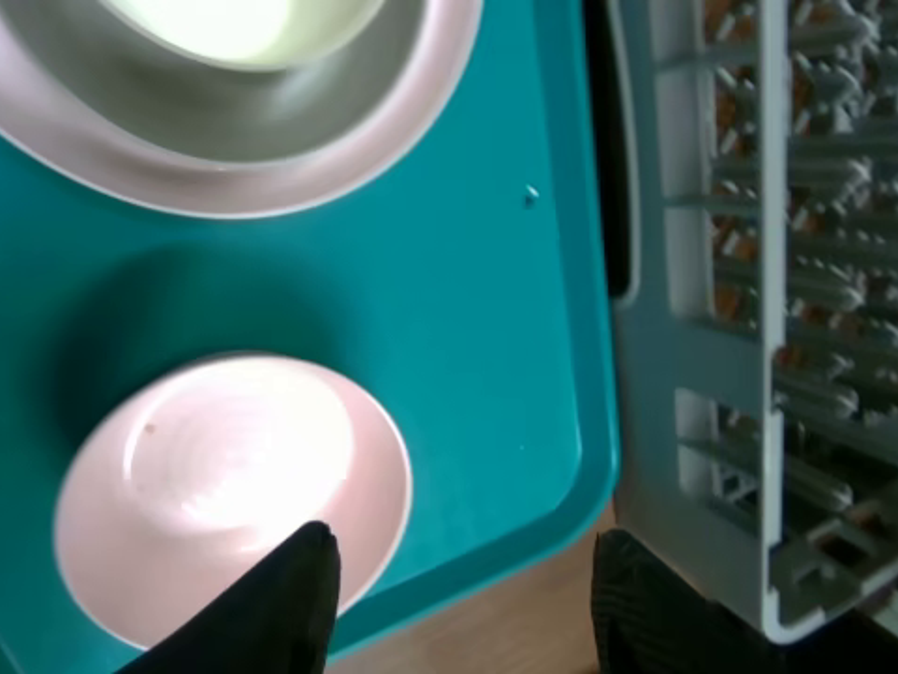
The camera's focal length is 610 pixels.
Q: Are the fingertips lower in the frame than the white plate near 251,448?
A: yes
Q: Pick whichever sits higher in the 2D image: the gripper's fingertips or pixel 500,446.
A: pixel 500,446
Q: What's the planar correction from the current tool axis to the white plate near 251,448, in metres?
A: 0.090 metres to the left, then 0.080 metres down
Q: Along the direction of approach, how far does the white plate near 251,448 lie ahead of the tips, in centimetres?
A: ~13.6 centimetres
